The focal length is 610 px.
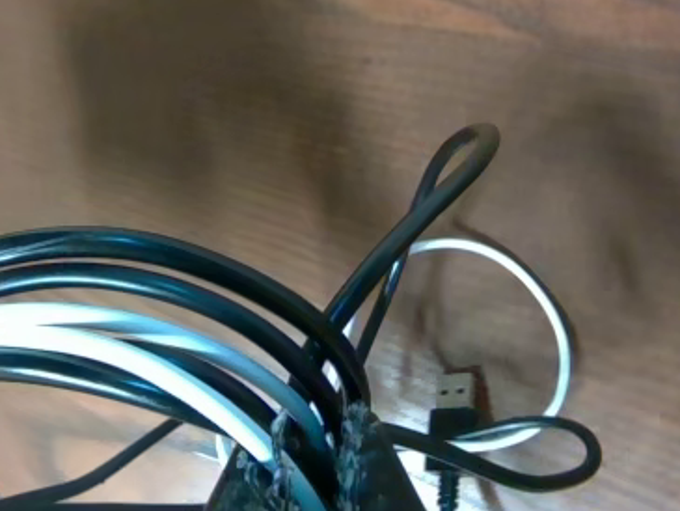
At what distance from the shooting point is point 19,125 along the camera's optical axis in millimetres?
305

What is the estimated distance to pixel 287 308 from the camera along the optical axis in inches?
3.95

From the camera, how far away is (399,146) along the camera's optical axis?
230 millimetres

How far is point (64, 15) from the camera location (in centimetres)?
30.4

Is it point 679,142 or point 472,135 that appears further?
point 472,135

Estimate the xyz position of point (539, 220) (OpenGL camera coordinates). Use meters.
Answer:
(0.067, 0.012, -0.208)

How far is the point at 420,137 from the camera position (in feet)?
0.75

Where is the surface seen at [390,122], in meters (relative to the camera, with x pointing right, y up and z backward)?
(0.019, 0.050, -0.232)

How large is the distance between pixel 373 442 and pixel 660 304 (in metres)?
0.15

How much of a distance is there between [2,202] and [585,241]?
0.28 meters

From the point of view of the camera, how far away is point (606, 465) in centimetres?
19.1

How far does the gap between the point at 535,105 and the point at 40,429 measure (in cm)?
25.5

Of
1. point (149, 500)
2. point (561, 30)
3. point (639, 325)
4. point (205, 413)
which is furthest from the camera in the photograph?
point (149, 500)

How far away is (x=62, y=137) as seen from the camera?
293mm

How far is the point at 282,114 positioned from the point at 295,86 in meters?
0.01

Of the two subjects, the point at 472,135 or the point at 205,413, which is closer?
the point at 205,413

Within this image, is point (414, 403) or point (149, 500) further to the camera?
point (149, 500)

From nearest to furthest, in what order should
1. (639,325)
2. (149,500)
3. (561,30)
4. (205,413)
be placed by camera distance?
(205,413) → (639,325) → (561,30) → (149,500)

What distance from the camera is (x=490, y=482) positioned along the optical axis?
0.20 m

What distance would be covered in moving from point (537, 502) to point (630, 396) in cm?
4.5

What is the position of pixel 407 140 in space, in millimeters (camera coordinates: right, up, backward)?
(25, 43, -229)

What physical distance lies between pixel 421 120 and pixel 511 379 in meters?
0.10

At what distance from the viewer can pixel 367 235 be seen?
0.23 m
